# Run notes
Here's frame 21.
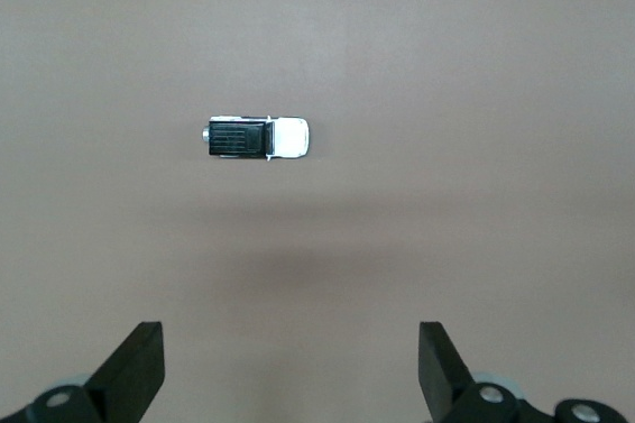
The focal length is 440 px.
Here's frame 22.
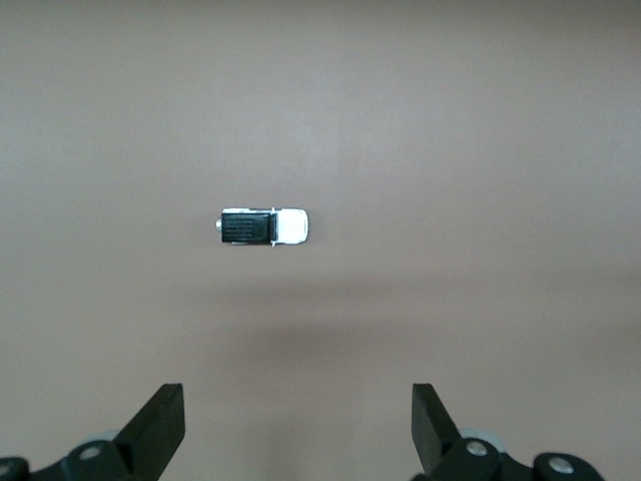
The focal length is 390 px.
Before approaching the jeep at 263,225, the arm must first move 3.0 in left and 2.1 in up.
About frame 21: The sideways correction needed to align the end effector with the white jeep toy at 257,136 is 2.7 in left.
